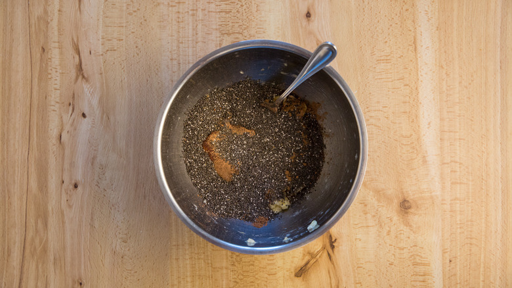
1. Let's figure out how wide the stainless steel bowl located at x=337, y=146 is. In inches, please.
around 9.7 in
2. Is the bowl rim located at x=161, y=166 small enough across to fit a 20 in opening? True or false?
true
